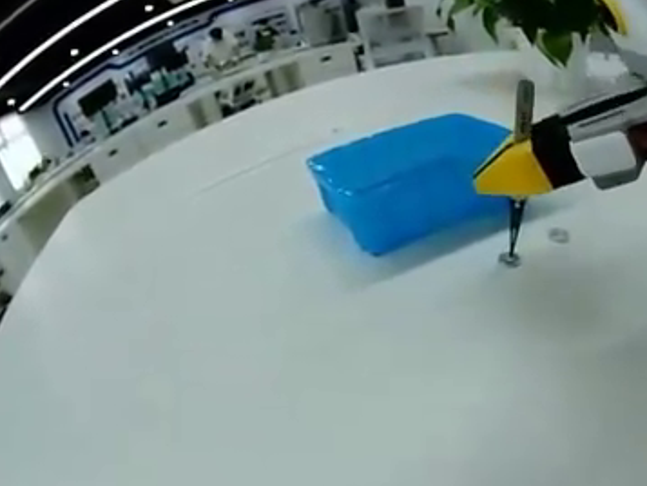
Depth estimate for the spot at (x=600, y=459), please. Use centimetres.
11.6 centimetres

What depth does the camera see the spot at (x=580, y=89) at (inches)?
23.3 inches

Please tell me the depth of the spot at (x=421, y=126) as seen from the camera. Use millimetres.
360 millimetres

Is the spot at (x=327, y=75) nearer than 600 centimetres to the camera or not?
yes

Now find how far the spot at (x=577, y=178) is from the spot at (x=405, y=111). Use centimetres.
46.3 centimetres

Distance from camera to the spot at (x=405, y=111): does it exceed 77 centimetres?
no

